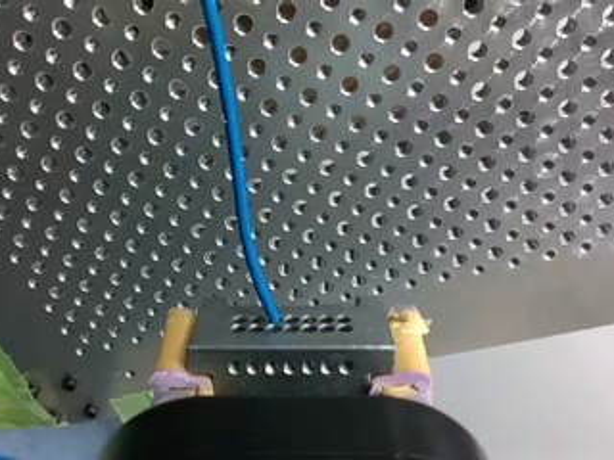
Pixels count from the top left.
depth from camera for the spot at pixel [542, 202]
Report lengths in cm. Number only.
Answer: 32.2
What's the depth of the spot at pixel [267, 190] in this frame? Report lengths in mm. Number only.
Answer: 312
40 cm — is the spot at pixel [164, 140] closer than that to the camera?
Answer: Yes
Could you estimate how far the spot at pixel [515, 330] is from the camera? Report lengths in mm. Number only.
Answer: 377
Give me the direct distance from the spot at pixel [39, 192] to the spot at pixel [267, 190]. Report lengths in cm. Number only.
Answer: 12.3
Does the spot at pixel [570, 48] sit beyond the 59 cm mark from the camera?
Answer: No
